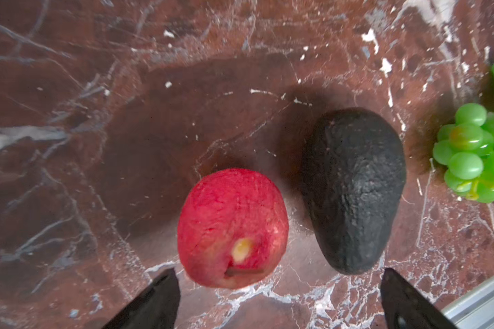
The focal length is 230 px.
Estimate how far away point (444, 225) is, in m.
0.209
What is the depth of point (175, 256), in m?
0.143
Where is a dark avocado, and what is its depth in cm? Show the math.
Position in the image: (354, 159)
Edges: (352, 108), (355, 274)
Size in pixels = √((355 - 352)² + (274 - 108)²) = 166 px
True size ≈ 8.6 cm
Depth = focal length × true size / size in pixels = 230 × 8.6 / 166 = 11.9 cm
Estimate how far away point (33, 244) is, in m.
0.121
